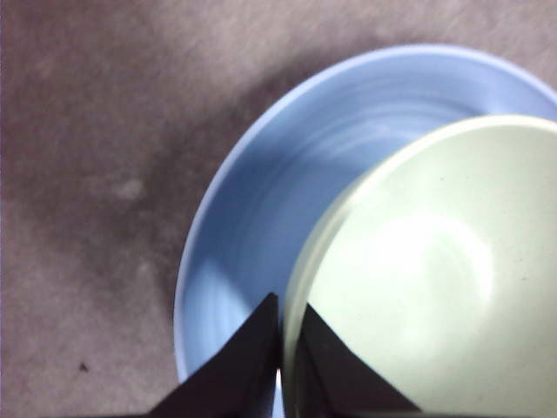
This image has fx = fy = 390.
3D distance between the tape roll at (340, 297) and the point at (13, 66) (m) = no tape roll in view
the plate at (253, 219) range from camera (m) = 0.152
